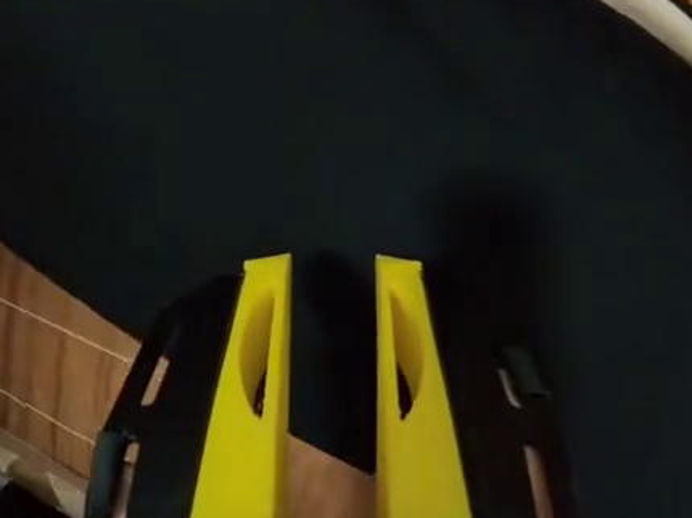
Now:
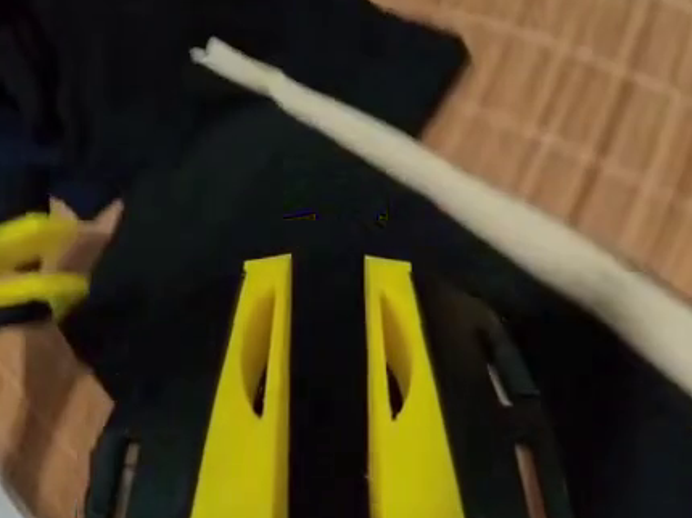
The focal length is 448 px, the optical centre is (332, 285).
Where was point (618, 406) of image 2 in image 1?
out of view
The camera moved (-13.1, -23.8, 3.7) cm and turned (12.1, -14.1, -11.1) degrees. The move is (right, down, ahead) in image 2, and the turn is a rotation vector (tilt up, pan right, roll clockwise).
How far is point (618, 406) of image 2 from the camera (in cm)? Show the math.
Match in image 1: out of view, so can't triangulate
Depth by eye ~ 19.5 cm
